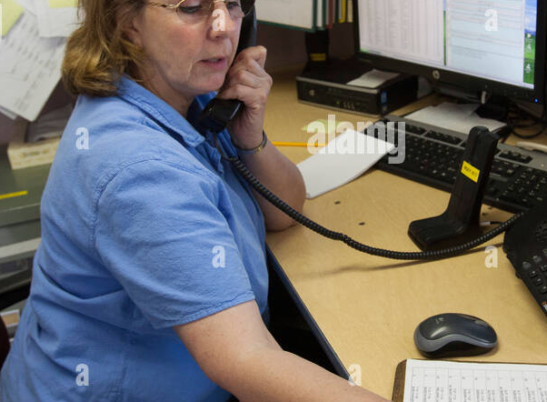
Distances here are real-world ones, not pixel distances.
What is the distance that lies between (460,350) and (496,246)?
11.4 inches

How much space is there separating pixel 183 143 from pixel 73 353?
1.08 feet

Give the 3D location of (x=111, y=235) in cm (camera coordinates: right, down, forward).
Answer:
(-19, 4, 88)

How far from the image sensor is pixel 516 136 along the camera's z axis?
1501mm

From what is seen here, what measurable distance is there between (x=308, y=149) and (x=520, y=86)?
482 mm

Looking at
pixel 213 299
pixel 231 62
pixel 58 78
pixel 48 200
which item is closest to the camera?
pixel 213 299

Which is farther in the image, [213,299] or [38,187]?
[38,187]

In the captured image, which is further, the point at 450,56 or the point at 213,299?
the point at 450,56

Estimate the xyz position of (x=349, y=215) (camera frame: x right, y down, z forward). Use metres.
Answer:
(0.14, 0.03, 1.28)

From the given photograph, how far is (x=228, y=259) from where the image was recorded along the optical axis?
846 mm

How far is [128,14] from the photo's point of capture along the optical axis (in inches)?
39.8

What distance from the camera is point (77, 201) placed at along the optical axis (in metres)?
0.90

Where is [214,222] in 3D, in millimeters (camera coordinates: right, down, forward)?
(-69, 26, 866)

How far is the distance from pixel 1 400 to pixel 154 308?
1.26 ft

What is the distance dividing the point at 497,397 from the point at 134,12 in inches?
28.0

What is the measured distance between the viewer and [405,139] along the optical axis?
148 cm

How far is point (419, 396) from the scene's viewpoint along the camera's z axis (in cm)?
82

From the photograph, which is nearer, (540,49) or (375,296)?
(375,296)

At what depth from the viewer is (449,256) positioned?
3.65 ft

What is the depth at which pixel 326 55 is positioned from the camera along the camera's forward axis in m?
1.98

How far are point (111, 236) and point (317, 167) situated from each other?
2.17 feet

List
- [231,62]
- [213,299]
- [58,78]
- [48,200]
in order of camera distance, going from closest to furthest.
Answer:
[213,299] < [48,200] < [231,62] < [58,78]

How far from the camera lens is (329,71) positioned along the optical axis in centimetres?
189
